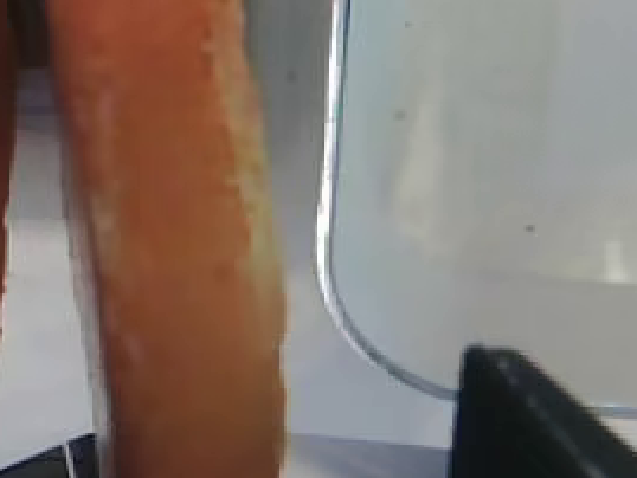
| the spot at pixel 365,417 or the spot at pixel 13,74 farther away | The spot at pixel 365,417 |
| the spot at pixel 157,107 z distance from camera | 0.106m |
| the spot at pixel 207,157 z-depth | 0.106m |
